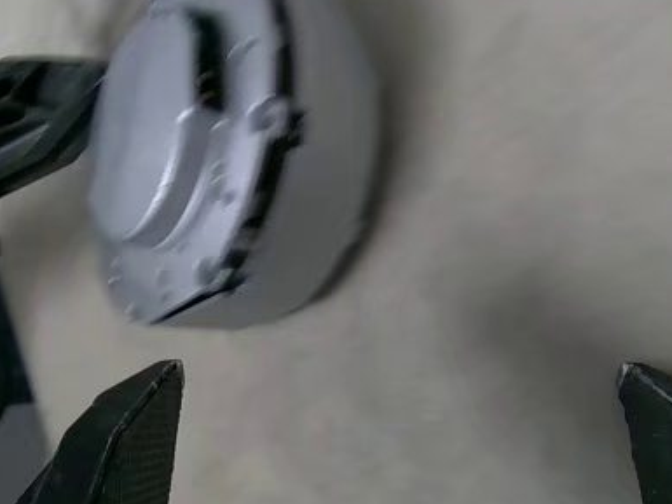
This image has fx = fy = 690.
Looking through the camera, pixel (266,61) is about 5.0 in away.
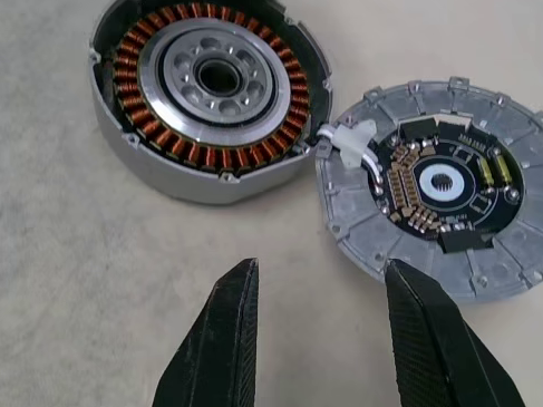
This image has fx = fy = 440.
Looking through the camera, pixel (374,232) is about 5.5 in away.
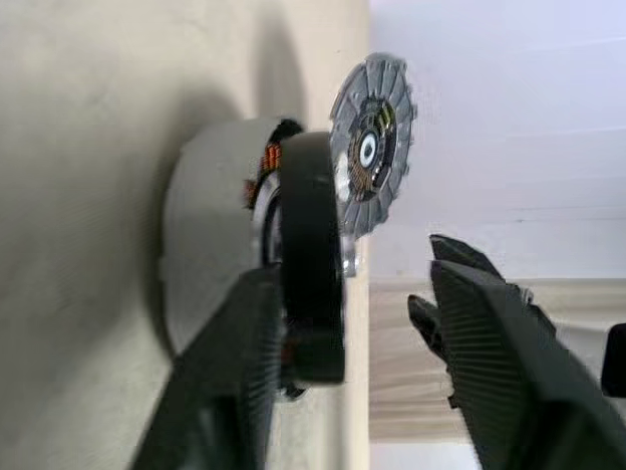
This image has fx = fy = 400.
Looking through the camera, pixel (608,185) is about 34.3 in away.
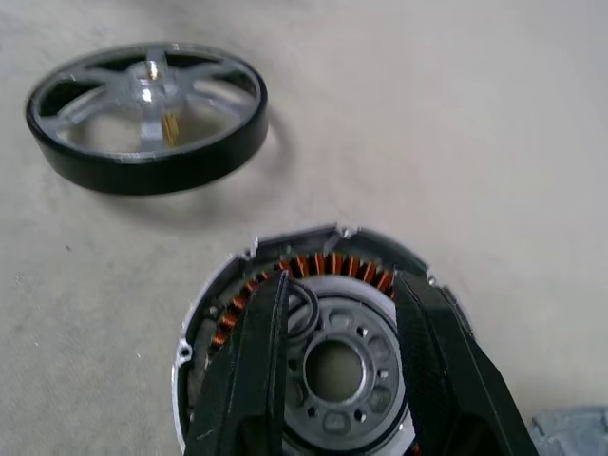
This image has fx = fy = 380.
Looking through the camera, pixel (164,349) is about 4.7 in away.
